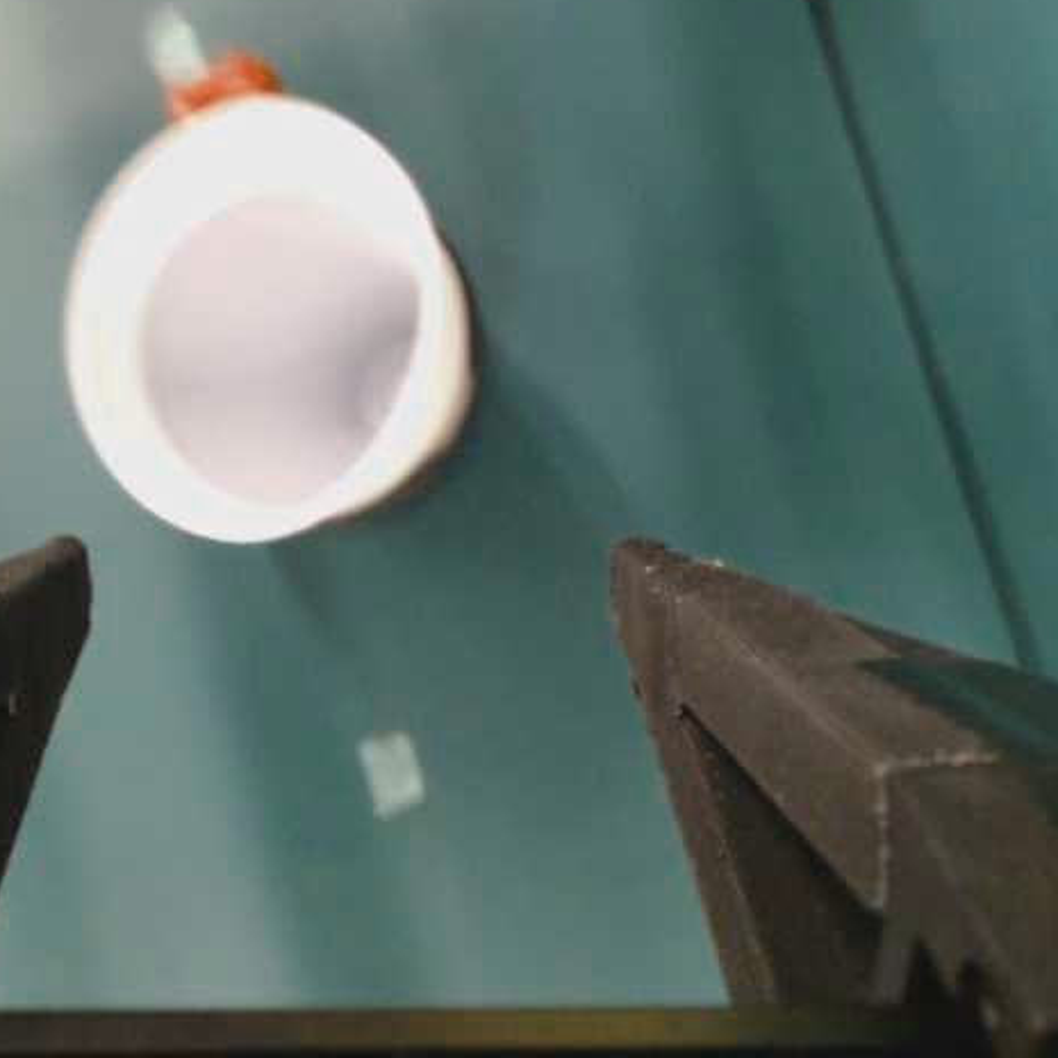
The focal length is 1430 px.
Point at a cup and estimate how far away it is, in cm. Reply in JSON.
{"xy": [265, 317], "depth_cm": 31.1}
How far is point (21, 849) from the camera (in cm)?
35.8
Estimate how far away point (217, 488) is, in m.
0.288
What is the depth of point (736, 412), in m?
0.348
